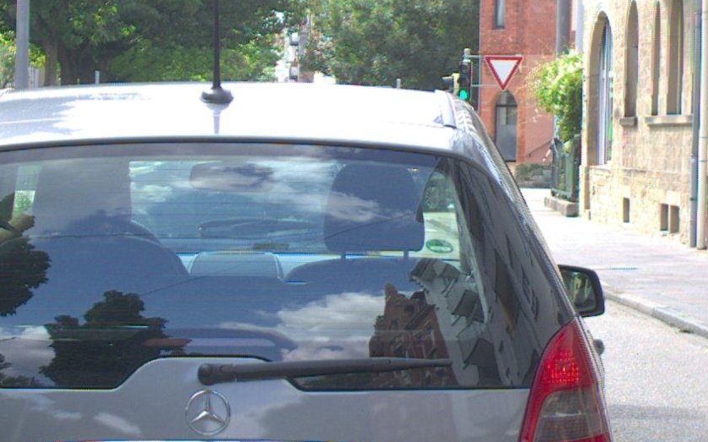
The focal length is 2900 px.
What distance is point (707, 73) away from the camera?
141ft

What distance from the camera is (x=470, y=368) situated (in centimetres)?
554

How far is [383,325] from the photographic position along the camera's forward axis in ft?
18.4

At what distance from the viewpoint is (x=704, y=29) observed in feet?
142

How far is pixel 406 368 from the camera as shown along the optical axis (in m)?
5.54

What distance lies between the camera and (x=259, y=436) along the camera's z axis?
215 inches
